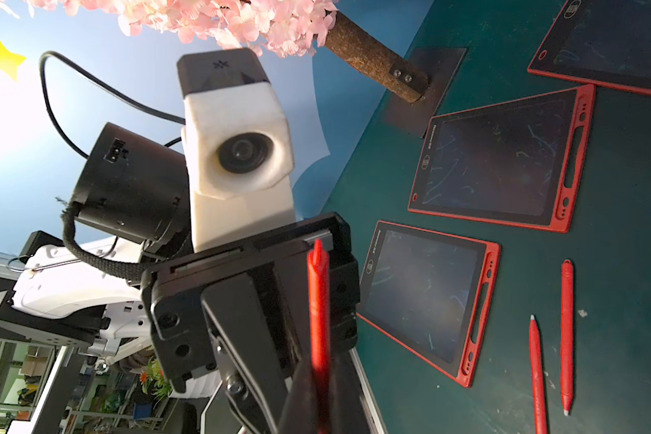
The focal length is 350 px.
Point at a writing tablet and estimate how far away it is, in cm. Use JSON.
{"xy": [501, 160], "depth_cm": 40.9}
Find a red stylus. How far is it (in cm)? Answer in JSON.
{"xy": [535, 331], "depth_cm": 31.8}
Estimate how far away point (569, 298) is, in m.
0.303
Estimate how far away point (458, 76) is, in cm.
52.3
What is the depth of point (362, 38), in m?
0.498
